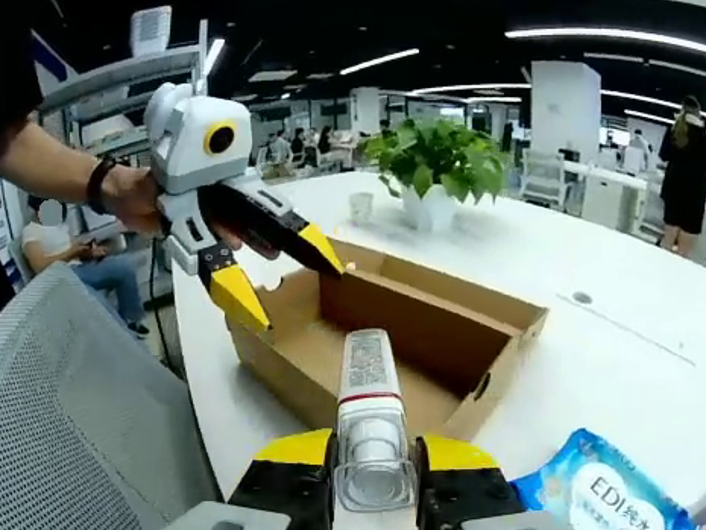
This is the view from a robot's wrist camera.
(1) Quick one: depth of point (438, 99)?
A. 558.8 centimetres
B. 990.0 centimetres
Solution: A
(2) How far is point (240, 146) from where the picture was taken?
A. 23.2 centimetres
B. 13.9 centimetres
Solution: A
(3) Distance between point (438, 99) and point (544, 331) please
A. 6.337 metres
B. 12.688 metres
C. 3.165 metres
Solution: A
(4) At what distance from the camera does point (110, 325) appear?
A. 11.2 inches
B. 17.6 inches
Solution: A
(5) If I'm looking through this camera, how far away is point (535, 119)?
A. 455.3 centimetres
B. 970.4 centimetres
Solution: A
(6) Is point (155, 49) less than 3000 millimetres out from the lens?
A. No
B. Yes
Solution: B
